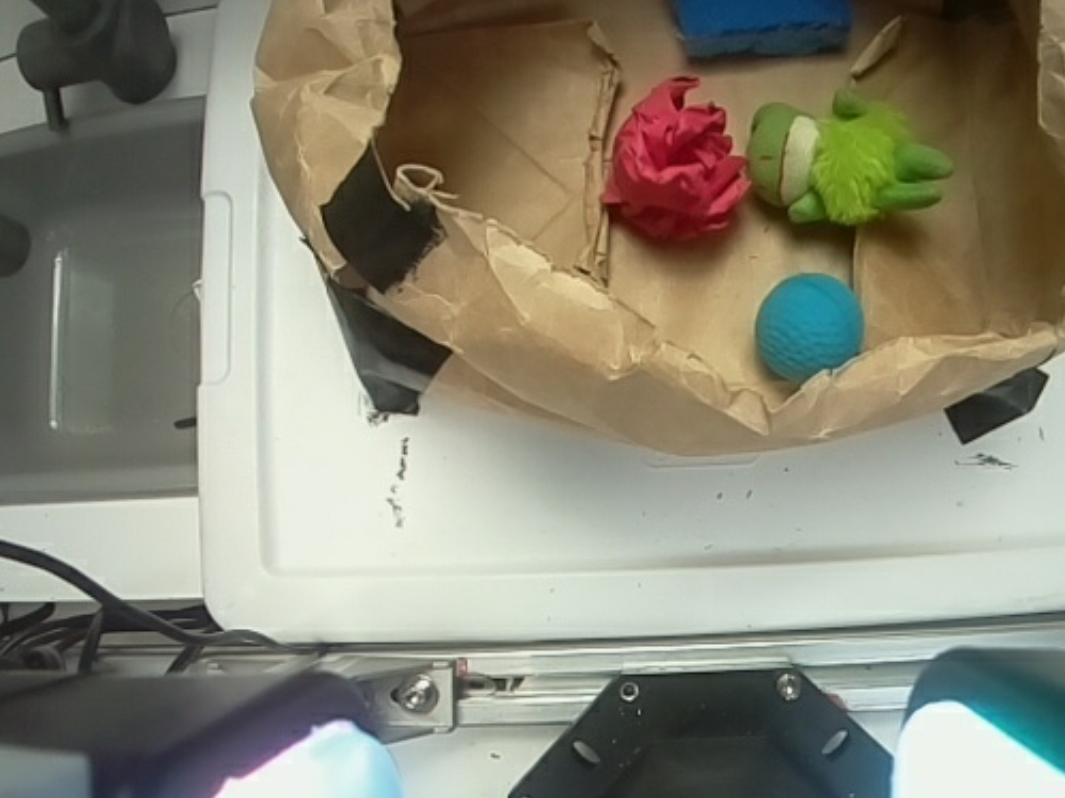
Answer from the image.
how far away is the grey tub from the camera in this shot
Roughly is fine. Tell me briefly.

Its depth is about 367 millimetres.

please estimate depth for the red paper
Roughly is fine. Tell me briefly.

Close to 245 millimetres.

Across, is the red paper bigger than 100 millimetres?

no

